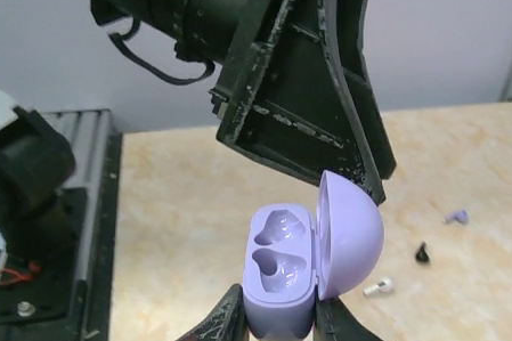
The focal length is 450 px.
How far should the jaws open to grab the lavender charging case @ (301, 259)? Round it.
0.05 m
